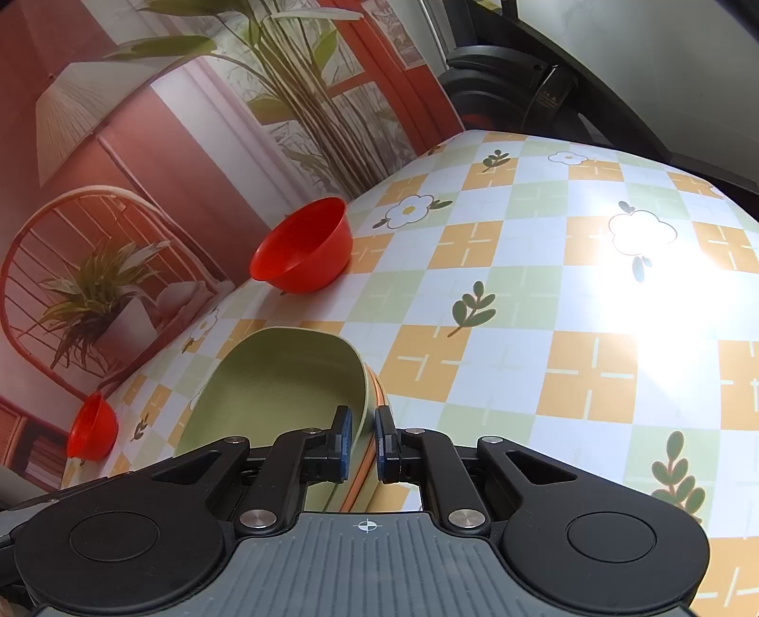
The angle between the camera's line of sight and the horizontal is 40°.
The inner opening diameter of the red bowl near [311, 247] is 0.108 m.
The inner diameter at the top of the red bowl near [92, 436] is 0.104 m.
